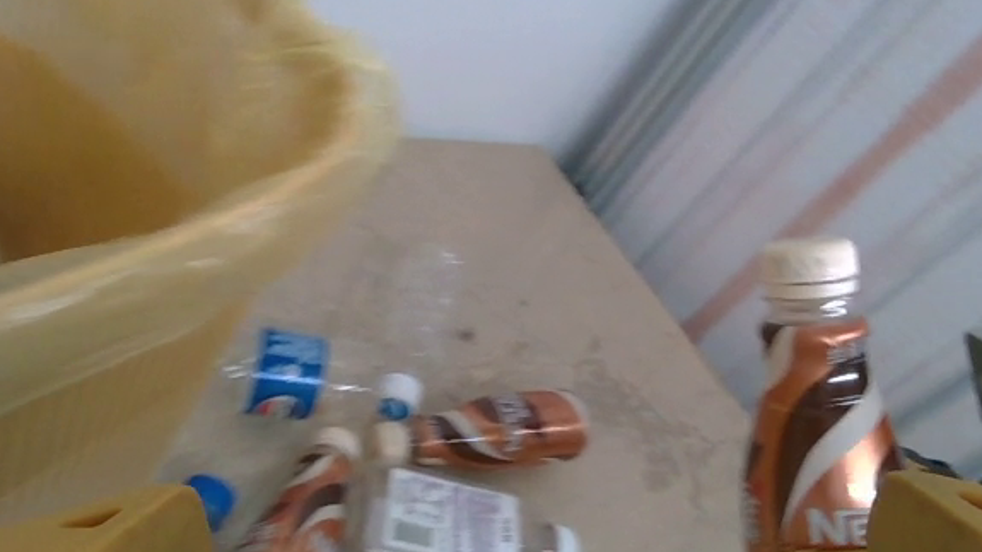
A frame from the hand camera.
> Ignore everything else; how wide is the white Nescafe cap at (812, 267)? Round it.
2 cm
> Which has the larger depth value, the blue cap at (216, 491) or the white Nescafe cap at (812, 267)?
the blue cap
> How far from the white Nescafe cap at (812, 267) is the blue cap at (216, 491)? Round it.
33 cm
